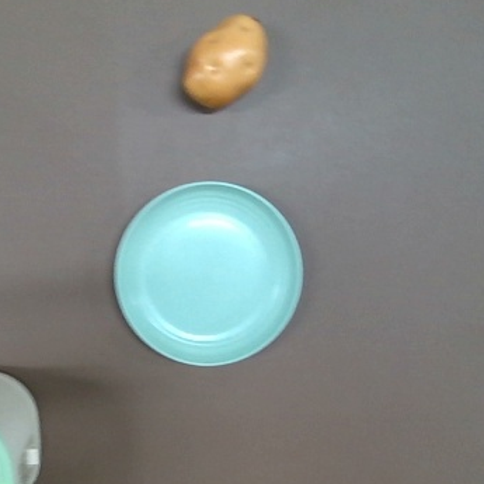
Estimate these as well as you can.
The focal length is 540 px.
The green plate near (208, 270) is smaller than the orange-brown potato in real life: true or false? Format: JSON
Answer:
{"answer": "false"}
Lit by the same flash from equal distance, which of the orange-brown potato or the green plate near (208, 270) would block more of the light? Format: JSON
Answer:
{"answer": "the green plate"}
